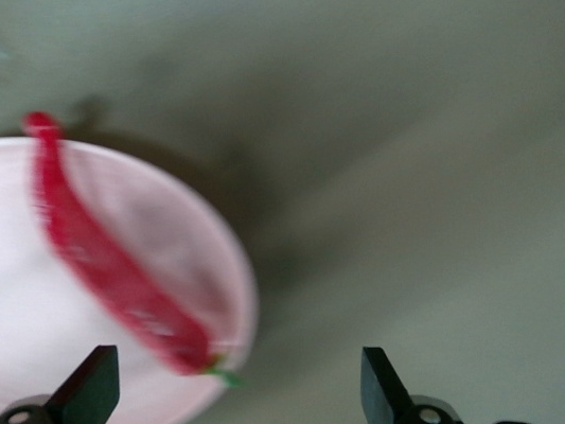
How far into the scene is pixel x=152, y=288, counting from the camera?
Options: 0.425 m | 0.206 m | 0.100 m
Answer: 0.206 m
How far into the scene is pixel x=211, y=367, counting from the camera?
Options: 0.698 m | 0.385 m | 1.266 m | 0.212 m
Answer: 0.212 m
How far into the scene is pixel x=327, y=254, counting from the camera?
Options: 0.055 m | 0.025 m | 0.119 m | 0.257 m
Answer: 0.257 m
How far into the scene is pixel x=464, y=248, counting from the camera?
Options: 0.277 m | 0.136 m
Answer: 0.277 m
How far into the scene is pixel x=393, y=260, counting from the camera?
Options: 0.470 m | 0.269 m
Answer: 0.269 m
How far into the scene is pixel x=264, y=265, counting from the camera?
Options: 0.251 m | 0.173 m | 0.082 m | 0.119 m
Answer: 0.251 m
